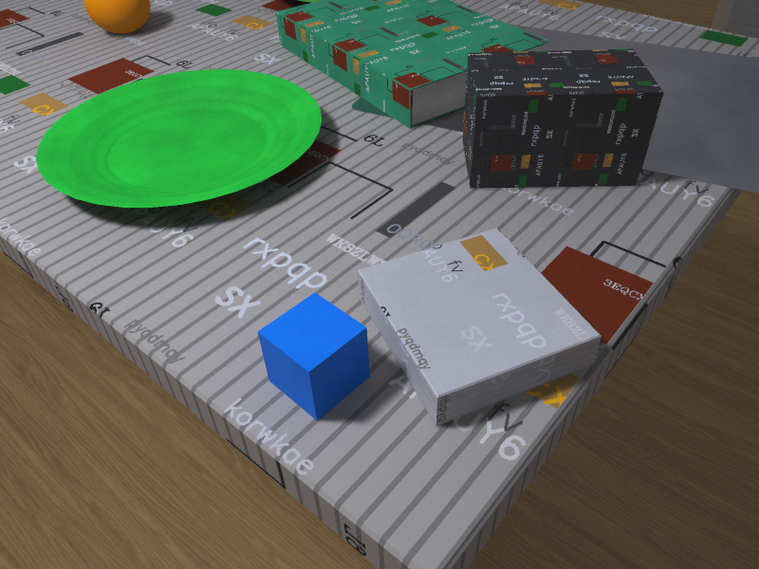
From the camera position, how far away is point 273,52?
2.082ft

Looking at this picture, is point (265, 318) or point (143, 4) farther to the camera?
point (143, 4)

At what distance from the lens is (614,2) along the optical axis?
8.677 feet

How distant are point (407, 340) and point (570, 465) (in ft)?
2.744

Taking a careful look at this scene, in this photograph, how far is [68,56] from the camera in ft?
2.112

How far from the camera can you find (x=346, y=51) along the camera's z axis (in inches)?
21.41

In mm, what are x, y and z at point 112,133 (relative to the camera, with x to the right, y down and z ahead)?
(-215, -122, 505)

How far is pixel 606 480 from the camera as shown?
3.329ft

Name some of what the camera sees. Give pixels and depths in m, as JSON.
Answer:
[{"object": "box", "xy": [474, 323], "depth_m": 0.313}]

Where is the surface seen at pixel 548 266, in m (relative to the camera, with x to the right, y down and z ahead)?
(0.102, -0.011, 0.378)

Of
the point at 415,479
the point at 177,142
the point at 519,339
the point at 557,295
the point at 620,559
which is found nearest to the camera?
the point at 415,479

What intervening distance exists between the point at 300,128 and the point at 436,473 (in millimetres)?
304

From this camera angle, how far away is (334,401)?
304 millimetres

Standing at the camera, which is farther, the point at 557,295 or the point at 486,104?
the point at 486,104

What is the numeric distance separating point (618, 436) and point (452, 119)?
76.8cm

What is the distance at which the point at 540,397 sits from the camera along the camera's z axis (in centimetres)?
30.7

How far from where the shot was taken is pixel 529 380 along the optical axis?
11.98 inches

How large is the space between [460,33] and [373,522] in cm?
45.3
